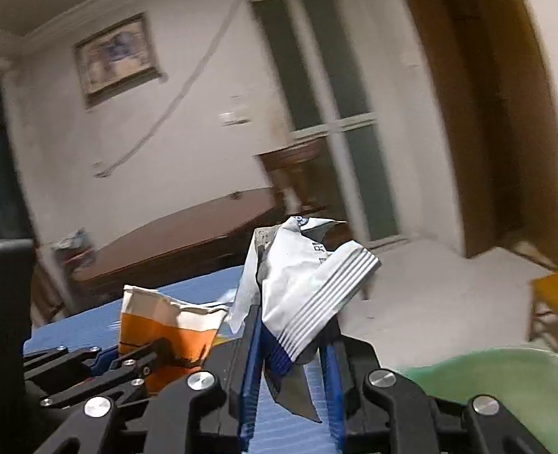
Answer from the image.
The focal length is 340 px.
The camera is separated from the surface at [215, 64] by 2.117 meters.
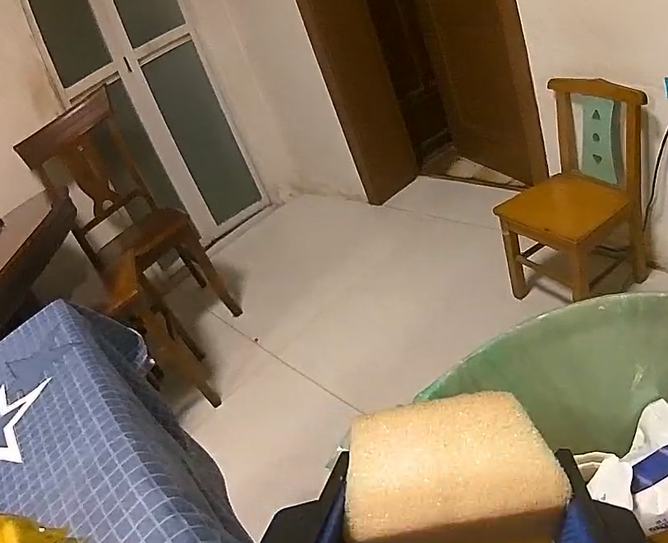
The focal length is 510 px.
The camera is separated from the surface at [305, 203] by 2.350 meters.
